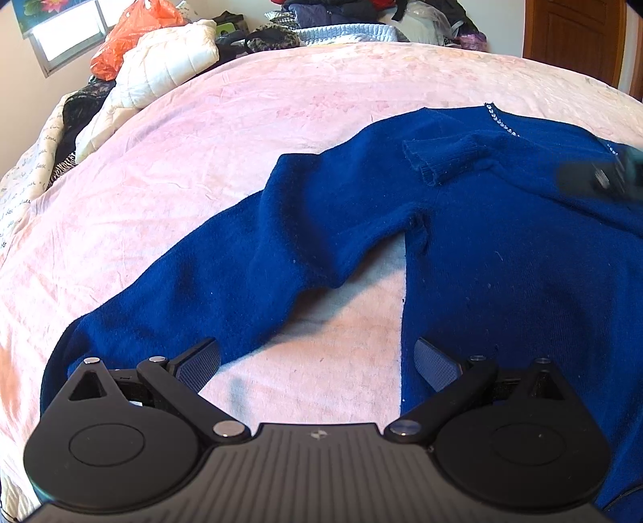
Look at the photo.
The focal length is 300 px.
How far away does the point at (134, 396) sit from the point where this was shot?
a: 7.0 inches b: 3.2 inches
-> b
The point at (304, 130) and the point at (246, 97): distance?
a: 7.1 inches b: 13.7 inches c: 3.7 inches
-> a
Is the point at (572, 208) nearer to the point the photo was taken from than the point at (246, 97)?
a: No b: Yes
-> b
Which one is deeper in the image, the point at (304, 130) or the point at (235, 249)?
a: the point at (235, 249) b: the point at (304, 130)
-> b
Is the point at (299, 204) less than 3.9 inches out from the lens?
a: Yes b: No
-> b
